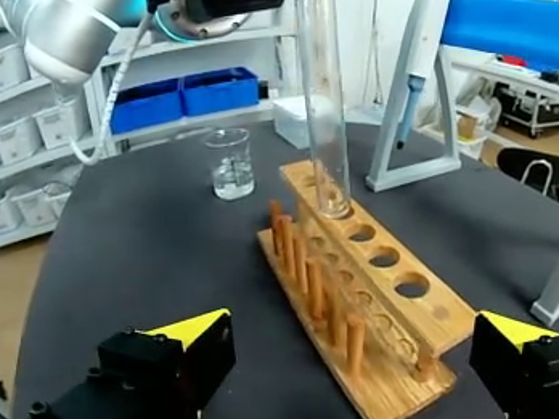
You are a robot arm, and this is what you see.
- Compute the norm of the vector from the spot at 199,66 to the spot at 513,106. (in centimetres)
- Just about 279.0 centimetres.
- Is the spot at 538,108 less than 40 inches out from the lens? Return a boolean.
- false
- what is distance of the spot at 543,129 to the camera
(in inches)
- It's 99.6 inches away.
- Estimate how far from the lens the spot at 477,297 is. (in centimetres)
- Around 26.1 centimetres.
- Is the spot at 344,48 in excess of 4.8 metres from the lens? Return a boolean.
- false
